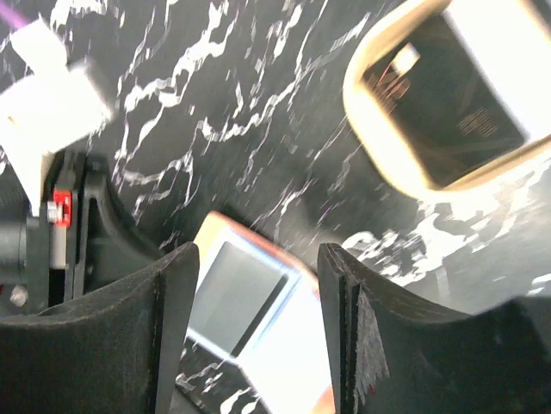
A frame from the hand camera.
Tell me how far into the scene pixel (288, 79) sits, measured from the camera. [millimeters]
237
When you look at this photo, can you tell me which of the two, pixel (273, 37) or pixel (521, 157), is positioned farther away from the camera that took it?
pixel (273, 37)
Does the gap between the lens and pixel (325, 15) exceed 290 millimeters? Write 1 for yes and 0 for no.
0
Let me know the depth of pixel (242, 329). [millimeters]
259
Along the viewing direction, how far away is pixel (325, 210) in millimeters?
241
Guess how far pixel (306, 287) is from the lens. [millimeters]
238
